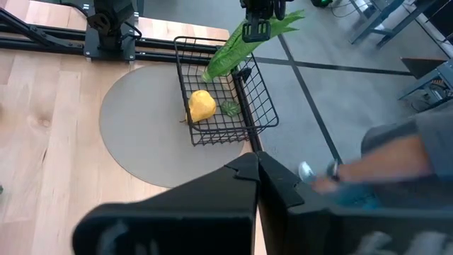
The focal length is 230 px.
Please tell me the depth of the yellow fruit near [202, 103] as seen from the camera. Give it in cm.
The yellow fruit near [202, 103] sits about 58.3 cm away.
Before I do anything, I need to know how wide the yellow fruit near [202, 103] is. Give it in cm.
I'd put it at 6.6 cm.
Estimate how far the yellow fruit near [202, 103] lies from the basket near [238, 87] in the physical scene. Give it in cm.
Around 19.4 cm.
